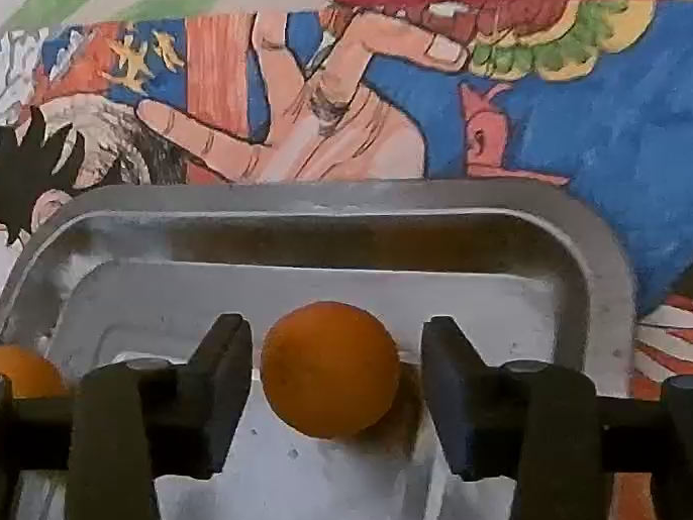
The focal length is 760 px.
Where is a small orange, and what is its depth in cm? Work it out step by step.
Location: (329, 367)
Edge pixels: (330, 302), (330, 438)
Apparent size = 438 - 302 = 136 px
Physical size: about 3.2 cm
Depth = focal length * physical size / apparent size = 760 * 3.2 / 136 = 17.9 cm
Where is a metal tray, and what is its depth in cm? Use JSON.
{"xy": [127, 271], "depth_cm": 24.0}
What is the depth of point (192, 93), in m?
0.264
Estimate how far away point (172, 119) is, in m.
0.266
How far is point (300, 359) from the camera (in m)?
0.167
